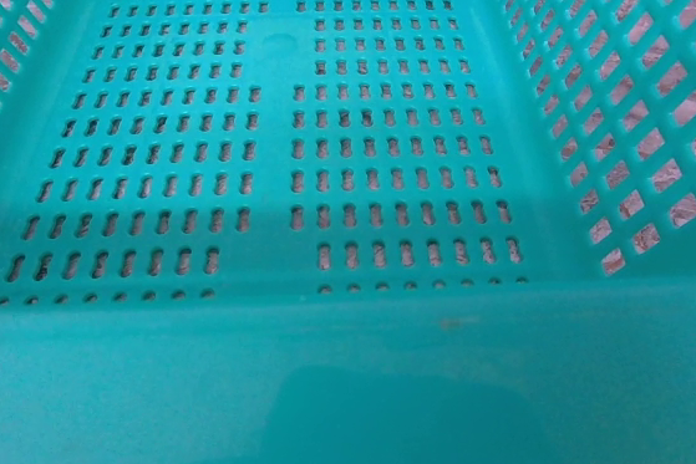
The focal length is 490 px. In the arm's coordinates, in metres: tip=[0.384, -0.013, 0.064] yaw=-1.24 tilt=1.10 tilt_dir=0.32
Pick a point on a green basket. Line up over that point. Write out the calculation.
Green basket: pixel (269, 132)
Spot straight below the gripper: (354, 452)
Error right in the picture: about -0.037 m
Error up in the picture: about 0.132 m
Picture right, in the arm's axes = (cos(yaw), sin(yaw)) = (cos(-1.24), sin(-1.24)) = (0.325, -0.946)
Picture up, in the arm's axes = (-sin(yaw), cos(yaw)) = (0.946, 0.325)
Move = error right * picture right + error up * picture up = -0.037 * (0.325, -0.946) + 0.132 * (0.946, 0.325) = (0.113, 0.078) m
Target = tip + move = (0.384, -0.013) + (0.113, 0.078) = (0.497, 0.065) m
Length of the move = sqrt(0.113^2 + 0.078^2) = 0.137 m
Already lined up (within 0.02 m)? 0.137 >= 0.02, so no
